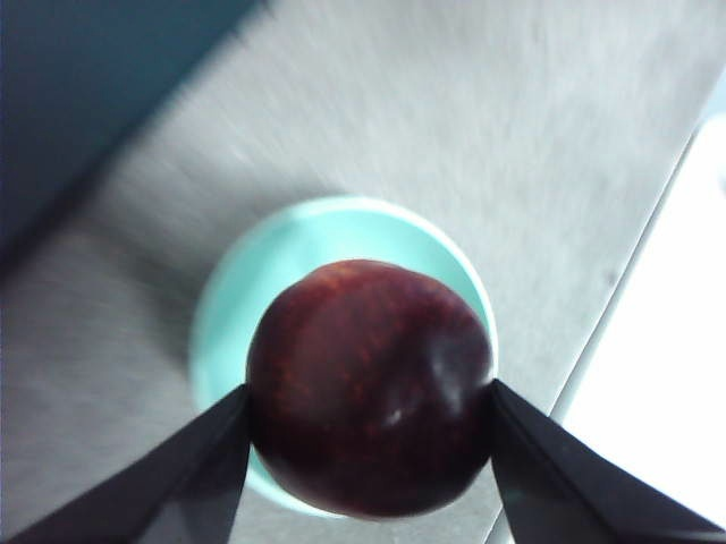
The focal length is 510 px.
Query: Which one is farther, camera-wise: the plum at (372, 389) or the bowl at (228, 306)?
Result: bowl
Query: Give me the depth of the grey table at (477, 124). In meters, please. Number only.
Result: 0.300
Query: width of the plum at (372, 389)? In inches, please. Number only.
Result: 2.0
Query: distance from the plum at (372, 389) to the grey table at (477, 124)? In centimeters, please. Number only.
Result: 23.9
